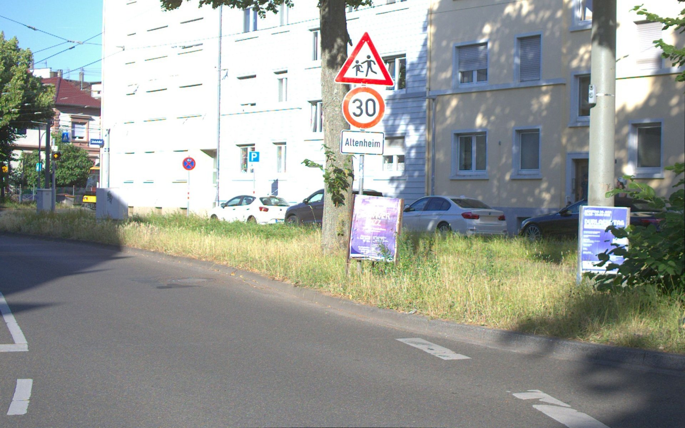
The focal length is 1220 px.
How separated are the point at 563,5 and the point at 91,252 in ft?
59.4

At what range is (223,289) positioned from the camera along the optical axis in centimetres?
1739

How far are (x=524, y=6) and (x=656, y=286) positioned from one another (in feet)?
90.2

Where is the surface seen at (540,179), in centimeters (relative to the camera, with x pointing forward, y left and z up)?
(3840, -628, 93)

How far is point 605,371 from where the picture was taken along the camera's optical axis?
969 centimetres

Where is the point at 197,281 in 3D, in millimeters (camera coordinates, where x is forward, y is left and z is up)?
(18581, 2163, -1081)

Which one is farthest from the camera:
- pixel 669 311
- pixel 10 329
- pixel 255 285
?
pixel 255 285

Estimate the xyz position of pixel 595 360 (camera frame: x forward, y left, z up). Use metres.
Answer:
(10.35, -2.17, -1.27)

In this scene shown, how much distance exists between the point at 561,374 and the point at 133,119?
2158 inches

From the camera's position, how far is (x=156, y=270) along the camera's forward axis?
821 inches

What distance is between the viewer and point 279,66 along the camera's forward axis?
51185 mm

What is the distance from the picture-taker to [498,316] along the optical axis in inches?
473

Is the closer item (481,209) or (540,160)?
(481,209)

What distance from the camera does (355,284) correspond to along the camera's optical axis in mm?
15525

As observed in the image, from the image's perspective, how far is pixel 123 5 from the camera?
64.0 m

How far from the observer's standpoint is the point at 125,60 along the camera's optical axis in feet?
209

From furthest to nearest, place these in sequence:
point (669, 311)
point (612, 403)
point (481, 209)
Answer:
point (481, 209)
point (669, 311)
point (612, 403)

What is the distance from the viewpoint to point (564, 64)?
3758 cm

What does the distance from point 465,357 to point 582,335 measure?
44.0 inches

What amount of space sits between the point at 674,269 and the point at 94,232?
21.7 m

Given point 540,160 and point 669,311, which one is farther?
point 540,160

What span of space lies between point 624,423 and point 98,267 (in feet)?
50.0

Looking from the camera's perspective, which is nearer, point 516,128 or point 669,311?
point 669,311
